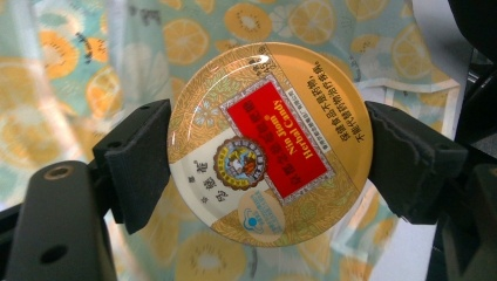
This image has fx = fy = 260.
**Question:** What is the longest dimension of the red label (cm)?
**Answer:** 3.3

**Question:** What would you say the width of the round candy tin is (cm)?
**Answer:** 6.4

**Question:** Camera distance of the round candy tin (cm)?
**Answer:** 7.9

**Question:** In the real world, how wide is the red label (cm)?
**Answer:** 1.3

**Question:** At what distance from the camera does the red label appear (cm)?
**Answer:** 7.9

